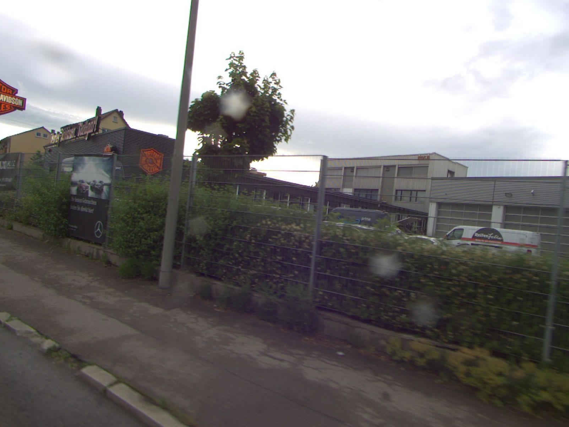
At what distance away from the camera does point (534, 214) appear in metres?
25.2

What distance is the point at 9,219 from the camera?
9.73 m

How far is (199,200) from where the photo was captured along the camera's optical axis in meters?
6.34

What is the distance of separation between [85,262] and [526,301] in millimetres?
7203

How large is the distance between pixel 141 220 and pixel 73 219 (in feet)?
10.1

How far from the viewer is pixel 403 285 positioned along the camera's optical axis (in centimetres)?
390

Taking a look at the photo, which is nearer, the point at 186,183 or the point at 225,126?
the point at 186,183

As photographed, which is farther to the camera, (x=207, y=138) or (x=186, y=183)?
(x=207, y=138)

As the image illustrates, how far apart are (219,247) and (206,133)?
4.19 m

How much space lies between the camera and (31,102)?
51.9 ft

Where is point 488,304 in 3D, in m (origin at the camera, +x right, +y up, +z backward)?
(2.01, -0.87, -3.34)

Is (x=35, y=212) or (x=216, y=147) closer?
(x=216, y=147)

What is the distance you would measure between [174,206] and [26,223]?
21.9 ft

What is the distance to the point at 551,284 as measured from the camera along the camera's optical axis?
3.09 meters

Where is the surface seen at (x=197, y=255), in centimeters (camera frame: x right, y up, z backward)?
(-143, -67, -586)

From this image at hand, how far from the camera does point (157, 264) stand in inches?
244

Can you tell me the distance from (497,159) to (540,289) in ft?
4.17

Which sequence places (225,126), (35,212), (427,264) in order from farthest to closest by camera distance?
(35,212), (225,126), (427,264)

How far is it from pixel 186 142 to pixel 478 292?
4537 mm

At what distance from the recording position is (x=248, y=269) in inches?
202

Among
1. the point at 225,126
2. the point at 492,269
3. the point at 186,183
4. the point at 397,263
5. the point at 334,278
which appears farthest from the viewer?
the point at 225,126

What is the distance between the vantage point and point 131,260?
6375mm

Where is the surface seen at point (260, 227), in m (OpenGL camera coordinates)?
(-0.35, -0.19, -5.10)
